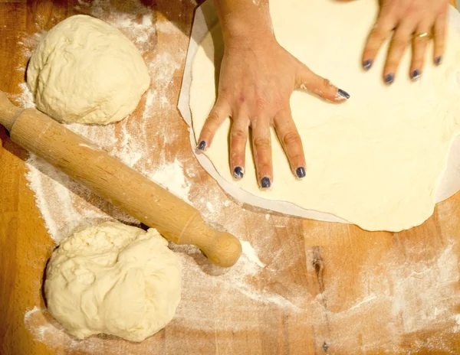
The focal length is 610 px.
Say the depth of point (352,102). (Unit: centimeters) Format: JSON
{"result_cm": 81.3}
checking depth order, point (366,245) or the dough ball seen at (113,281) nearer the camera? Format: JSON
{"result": "dough ball seen at (113,281)"}
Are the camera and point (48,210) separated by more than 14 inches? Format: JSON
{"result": true}
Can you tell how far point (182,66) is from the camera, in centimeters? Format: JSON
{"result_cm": 82.5}
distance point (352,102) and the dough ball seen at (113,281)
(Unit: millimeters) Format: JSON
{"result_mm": 391}
